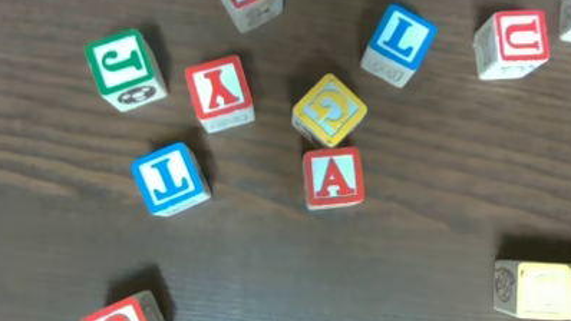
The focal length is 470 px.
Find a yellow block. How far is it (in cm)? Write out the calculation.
Position in the image: (330, 111)
Endpoints: (309, 131), (351, 90)
Size in the image = sqrt((351 - 309)^2 + (131 - 90)^2) = 59 px
Actual size ≈ 3.2 cm
Depth = focal length * actual size / size in the image = 470 * 3.2 / 59 = 25.5 cm
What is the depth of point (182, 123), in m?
0.276
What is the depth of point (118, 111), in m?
0.274
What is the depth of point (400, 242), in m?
0.281
